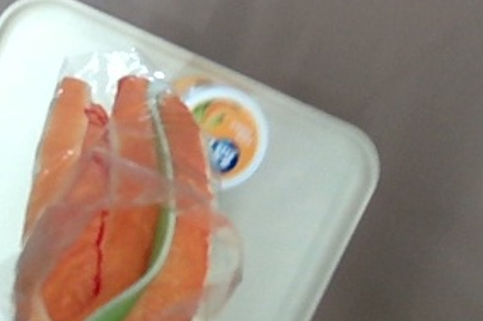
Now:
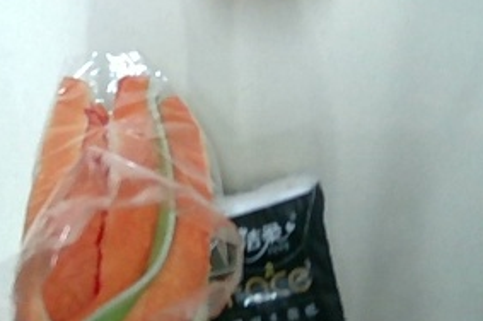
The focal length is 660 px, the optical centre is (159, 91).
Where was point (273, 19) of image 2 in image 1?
hidden
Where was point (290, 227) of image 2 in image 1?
hidden
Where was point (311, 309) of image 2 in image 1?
out of view
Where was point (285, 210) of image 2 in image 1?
hidden
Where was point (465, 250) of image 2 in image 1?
out of view
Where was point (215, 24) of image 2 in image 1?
hidden
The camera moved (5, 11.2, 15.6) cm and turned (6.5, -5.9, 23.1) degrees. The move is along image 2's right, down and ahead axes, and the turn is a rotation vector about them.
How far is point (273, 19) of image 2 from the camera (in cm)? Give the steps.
Same point in image 1: hidden, so can't triangulate
Depth ≈ 26.0 cm
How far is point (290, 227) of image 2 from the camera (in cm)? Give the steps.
Same point in image 1: hidden, so can't triangulate
Depth ≈ 23.0 cm
